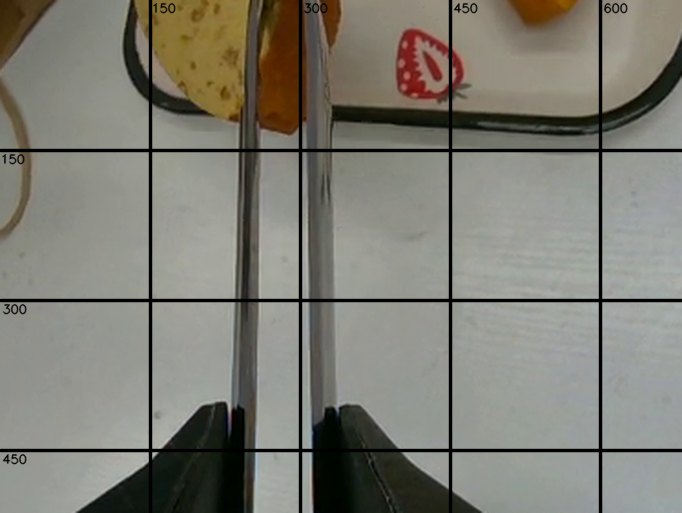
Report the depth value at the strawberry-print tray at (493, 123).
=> 31.6 cm
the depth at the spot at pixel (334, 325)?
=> 33.2 cm
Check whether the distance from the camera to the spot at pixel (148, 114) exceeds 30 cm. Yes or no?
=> Yes
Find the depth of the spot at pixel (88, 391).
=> 36.0 cm
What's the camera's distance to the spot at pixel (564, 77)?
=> 32.1 cm
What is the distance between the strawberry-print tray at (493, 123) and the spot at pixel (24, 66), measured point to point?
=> 26.8 cm
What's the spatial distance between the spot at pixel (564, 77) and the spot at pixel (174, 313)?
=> 21.1 cm
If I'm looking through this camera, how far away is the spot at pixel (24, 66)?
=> 40.7 cm
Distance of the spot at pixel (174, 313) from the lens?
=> 35.5 cm
